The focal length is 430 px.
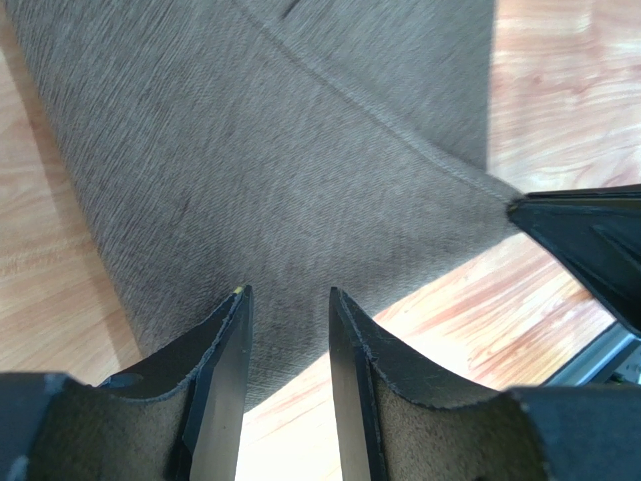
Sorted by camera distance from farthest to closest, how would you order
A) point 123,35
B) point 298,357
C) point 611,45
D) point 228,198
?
point 611,45 > point 298,357 > point 228,198 > point 123,35

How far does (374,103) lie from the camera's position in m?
0.20

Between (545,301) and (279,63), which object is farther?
(545,301)

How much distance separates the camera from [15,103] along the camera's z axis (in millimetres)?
120

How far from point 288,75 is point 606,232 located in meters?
0.16

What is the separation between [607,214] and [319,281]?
13.3cm

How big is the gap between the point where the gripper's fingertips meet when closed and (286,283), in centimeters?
3.8

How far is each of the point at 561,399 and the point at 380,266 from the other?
17.9 centimetres

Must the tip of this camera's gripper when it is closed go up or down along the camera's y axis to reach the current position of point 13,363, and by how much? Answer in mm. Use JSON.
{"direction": "down", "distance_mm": 19}

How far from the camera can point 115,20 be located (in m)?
0.13

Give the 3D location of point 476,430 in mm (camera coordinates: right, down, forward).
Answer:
(13, 16, 38)

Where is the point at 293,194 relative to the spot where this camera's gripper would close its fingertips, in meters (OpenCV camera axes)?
(-0.001, -0.040, 0.034)

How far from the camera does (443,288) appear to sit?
27.4 cm

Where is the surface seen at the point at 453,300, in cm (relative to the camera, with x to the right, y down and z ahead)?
(8.5, 3.8, 28.4)

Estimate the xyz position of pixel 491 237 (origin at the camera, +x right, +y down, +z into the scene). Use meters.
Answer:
(0.092, -0.002, 0.241)

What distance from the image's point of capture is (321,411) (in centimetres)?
22.8

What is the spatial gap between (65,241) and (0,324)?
32mm

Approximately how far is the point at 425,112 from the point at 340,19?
64mm

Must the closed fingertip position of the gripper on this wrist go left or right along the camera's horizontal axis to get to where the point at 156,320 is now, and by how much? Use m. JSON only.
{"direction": "left", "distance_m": 0.050}

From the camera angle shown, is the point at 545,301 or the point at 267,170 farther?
the point at 545,301

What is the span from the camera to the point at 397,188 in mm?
214

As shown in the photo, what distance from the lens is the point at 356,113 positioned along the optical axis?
195 millimetres

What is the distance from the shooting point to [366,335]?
0.329 feet

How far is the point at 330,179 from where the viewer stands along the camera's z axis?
192mm

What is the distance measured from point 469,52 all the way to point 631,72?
23.4 cm

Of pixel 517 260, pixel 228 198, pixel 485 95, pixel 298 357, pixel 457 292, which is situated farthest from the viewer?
pixel 517 260

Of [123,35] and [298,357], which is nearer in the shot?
[123,35]
